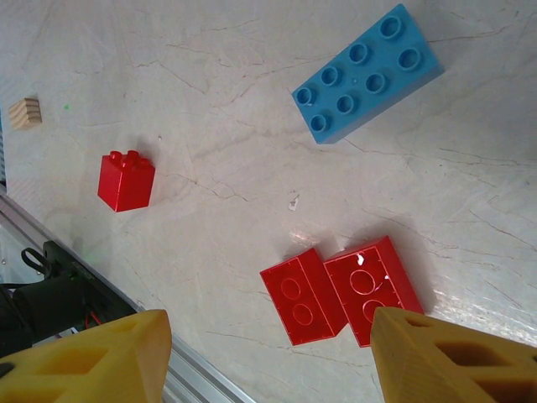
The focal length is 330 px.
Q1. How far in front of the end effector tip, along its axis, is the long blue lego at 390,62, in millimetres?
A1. ~87 millimetres.

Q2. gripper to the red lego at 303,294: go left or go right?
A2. Right.

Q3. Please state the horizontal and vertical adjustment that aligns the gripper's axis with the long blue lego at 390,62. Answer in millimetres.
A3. Right by 53 millimetres, then up by 64 millimetres.

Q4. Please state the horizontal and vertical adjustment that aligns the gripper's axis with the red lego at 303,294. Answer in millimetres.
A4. Right by 20 millimetres, then down by 57 millimetres.

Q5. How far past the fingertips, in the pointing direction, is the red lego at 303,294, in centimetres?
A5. ~7.8 centimetres.

